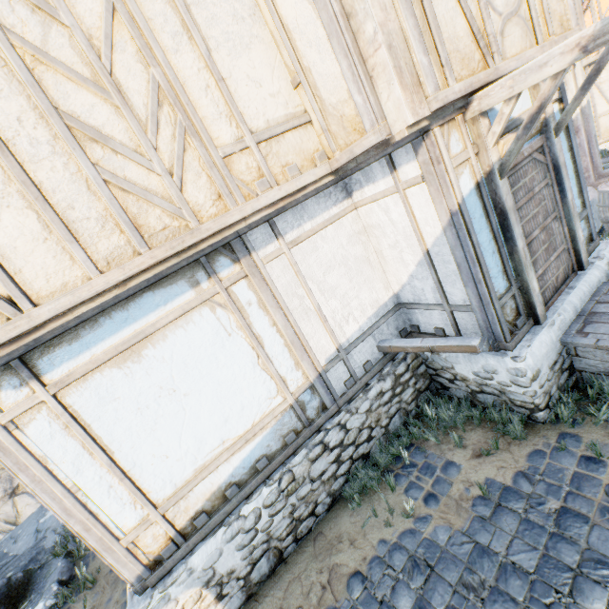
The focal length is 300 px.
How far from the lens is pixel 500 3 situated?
10.9 ft

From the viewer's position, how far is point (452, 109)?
3160 millimetres

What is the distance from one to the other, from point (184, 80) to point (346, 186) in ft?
8.03

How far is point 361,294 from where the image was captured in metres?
4.75

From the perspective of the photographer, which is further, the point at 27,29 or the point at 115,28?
the point at 115,28

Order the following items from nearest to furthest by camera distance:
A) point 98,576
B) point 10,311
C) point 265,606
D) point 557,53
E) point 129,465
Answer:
point 10,311
point 557,53
point 129,465
point 265,606
point 98,576

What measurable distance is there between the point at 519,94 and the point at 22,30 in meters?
4.36

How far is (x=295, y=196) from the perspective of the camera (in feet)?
11.7

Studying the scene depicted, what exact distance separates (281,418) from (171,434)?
4.52 feet

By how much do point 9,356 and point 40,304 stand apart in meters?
0.80

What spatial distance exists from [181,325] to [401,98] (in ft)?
10.5

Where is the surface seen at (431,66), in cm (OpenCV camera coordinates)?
(117, -219, 280)

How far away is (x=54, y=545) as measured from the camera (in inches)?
239

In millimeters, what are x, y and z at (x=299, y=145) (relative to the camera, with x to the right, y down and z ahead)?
(-60, -1842, 3520)

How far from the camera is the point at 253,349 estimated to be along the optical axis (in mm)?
3949

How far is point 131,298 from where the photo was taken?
328 centimetres

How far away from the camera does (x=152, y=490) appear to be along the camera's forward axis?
11.3 ft

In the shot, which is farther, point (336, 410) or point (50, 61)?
point (336, 410)

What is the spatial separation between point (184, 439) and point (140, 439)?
0.46 m

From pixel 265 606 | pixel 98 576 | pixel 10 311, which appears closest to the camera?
pixel 10 311

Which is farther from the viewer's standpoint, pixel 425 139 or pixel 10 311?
pixel 425 139

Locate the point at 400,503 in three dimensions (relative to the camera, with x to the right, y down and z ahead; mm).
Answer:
(1238, 2582, 3943)

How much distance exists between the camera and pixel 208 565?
3.55 meters
